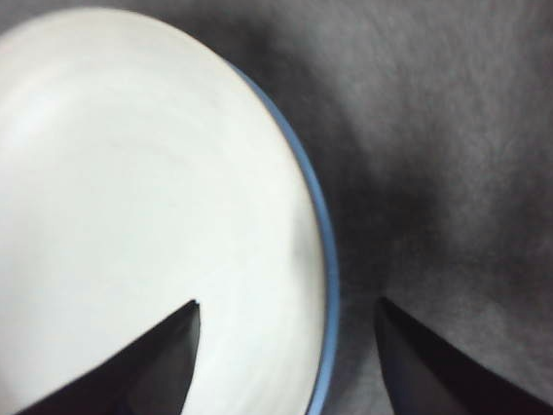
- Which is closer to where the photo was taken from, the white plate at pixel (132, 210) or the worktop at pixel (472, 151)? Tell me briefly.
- The worktop, by the look of it.
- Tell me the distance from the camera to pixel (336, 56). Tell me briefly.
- Roughly 167 millimeters.
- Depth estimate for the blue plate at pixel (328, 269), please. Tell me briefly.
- Maybe 133 millimeters.
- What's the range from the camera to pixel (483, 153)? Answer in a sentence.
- Its depth is about 141 millimeters.
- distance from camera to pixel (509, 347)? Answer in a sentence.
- It's roughly 132 millimeters from the lens.
